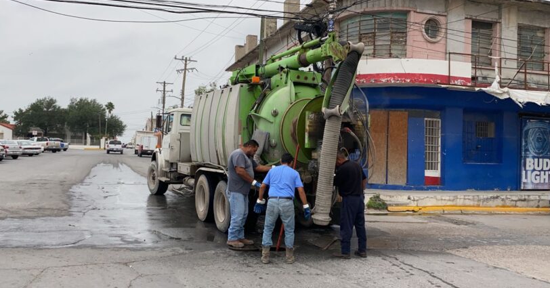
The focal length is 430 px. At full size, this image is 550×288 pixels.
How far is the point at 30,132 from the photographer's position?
7362cm

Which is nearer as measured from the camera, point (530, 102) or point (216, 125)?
point (216, 125)

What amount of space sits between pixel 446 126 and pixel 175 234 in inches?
454

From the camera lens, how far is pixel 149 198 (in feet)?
42.4

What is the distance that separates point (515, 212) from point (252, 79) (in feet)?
33.8

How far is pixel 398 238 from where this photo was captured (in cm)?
842

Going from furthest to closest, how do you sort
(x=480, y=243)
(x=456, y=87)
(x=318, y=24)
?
(x=456, y=87) → (x=318, y=24) → (x=480, y=243)

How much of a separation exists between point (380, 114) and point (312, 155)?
9.04 meters

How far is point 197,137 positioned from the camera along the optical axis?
996 centimetres

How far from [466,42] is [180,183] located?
1190cm

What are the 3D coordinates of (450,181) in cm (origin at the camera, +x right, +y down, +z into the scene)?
(641, 136, 1585)

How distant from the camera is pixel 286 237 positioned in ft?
20.2

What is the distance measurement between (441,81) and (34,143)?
1360 inches

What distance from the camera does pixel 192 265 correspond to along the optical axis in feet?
19.1

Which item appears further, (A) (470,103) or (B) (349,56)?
(A) (470,103)

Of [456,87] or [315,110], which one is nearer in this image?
[315,110]

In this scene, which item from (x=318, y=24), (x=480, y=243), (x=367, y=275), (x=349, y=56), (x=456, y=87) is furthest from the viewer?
(x=456, y=87)

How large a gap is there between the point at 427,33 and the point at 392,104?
3.16 meters

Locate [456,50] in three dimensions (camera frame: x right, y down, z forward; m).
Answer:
(6.87, -3.53, 16.37)

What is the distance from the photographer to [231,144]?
26.4ft

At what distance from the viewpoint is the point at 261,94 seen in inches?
321

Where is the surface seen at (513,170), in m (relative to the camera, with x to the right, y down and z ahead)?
(9.23, 1.02, 16.79)

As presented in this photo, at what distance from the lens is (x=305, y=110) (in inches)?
290
